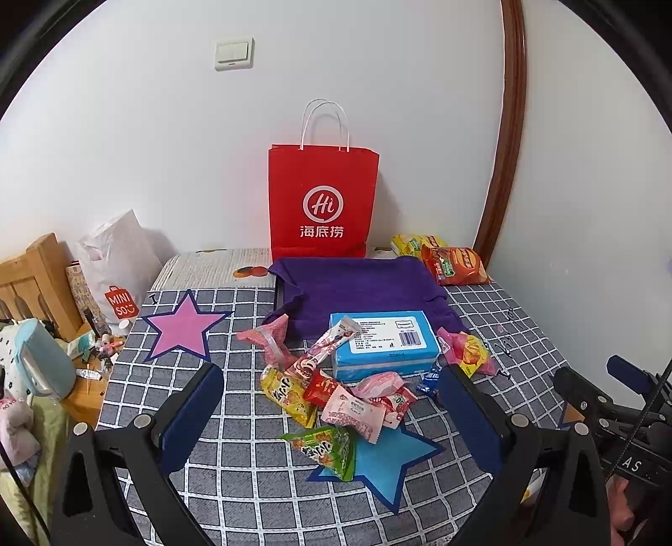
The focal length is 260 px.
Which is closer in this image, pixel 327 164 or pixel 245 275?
pixel 327 164

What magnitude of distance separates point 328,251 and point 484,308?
0.396 meters

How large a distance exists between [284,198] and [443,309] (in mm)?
389

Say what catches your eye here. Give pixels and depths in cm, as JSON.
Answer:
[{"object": "blue box", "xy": [384, 342], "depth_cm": 35.4}]

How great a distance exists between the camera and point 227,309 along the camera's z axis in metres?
0.463

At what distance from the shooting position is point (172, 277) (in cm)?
52.9

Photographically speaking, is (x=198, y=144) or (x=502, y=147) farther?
(x=502, y=147)

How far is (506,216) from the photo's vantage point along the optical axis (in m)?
0.690

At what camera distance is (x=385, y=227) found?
0.719 meters

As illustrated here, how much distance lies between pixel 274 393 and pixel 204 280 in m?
0.346

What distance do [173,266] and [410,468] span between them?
0.653m

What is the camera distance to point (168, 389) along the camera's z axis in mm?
307

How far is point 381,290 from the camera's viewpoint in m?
0.548

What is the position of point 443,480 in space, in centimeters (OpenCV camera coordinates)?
(13.9, 23.5, 23.4)

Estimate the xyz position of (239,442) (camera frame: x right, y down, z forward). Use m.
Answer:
(-0.113, 0.186, 0.263)

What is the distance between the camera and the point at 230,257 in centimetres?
62.1

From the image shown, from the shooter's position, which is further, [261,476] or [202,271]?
[202,271]

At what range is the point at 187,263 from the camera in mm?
581
